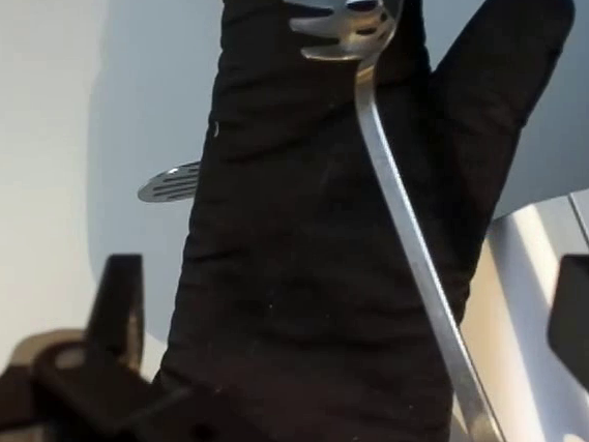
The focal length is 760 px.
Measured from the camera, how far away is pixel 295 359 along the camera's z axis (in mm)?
361

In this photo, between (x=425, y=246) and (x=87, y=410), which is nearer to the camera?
(x=87, y=410)

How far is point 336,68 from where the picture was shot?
1.131 feet

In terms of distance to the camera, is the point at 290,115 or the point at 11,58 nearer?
the point at 290,115

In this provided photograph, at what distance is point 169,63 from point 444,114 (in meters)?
0.370

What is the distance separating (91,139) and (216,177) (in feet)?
0.884

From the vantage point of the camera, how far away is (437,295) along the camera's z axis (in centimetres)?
32.9

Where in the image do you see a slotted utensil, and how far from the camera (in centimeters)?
(170, 183), 50.2 centimeters

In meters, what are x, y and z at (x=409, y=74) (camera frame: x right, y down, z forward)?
(0.050, -0.065, 0.342)

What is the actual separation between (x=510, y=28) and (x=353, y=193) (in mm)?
96

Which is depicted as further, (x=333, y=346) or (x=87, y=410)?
(x=333, y=346)

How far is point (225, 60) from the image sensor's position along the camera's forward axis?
36.3 cm

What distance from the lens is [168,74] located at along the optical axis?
646 millimetres

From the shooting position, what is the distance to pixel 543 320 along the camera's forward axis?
1.155ft

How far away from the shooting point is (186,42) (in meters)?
0.660

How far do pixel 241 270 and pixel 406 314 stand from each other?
80 millimetres

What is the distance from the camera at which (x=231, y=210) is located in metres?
0.373

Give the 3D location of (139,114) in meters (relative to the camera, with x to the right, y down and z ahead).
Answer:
(-0.131, -0.090, 0.627)
